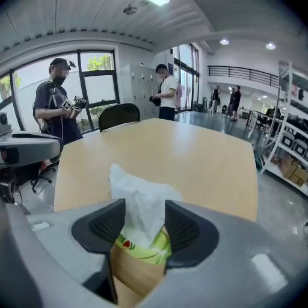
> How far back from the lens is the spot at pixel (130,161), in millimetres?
351
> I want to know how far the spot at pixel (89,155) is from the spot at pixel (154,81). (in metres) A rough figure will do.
2.51
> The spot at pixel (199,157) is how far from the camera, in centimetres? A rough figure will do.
36
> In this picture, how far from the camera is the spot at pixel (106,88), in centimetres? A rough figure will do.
184
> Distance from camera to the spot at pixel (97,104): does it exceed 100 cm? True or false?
True
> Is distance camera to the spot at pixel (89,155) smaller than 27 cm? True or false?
False
